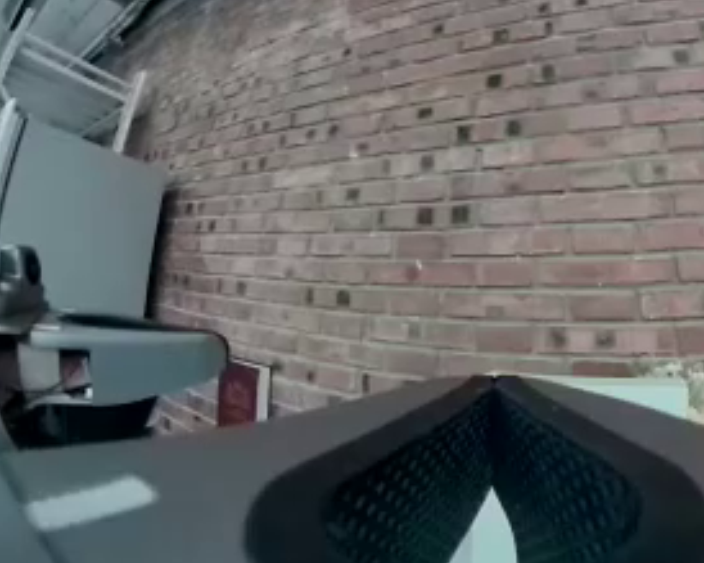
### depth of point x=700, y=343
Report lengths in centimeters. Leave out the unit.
45.4

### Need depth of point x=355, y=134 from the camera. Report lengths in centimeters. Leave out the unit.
91.8

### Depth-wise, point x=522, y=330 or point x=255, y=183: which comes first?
point x=522, y=330

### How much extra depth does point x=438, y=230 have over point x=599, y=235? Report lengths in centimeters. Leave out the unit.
19.9

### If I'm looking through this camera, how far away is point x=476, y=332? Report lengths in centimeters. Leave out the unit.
69.9

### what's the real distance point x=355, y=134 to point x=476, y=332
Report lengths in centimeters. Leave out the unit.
54.7

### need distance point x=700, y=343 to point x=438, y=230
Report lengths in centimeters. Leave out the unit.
52.0

